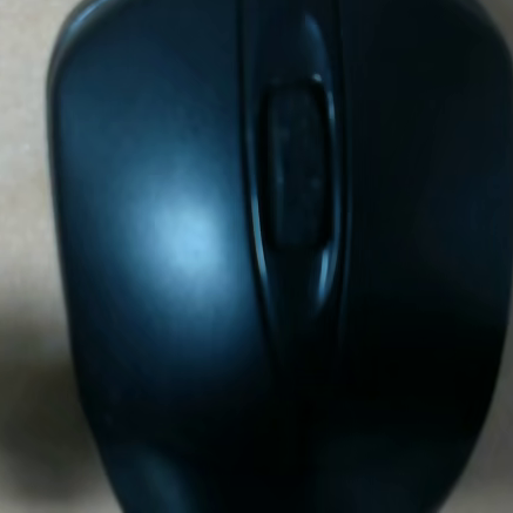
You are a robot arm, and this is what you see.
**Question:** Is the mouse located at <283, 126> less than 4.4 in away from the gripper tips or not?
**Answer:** Yes.

